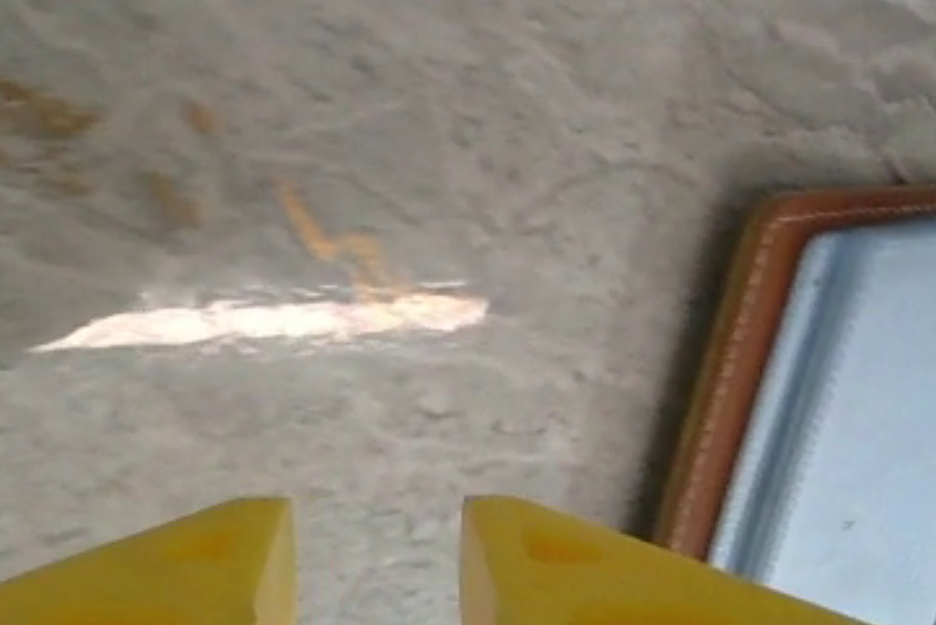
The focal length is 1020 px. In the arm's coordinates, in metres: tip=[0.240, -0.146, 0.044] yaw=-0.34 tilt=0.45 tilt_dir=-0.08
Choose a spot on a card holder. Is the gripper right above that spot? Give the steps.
Card holder: pixel (934, 442)
Spot straight below the gripper: (256, 377)
Error right in the picture ~ 0.112 m
Error up in the picture ~ -0.034 m
Picture right, in the arm's axes = (cos(yaw), sin(yaw)) = (cos(-0.34), sin(-0.34)) = (0.943, -0.333)
Picture up, in the arm's axes = (-sin(yaw), cos(yaw)) = (0.333, 0.943)
Move = error right * picture right + error up * picture up = 0.112 * (0.943, -0.333) + (-0.034) * (0.333, 0.943) = (0.094, -0.069) m
Goal = tip + move = (0.240, -0.146) + (0.094, -0.069) = (0.334, -0.215) m
Length of the move = sqrt(0.094**2 + (-0.069)**2) = 0.117 m
Lined up (within 0.02 m)? 0.117 >= 0.02, so no
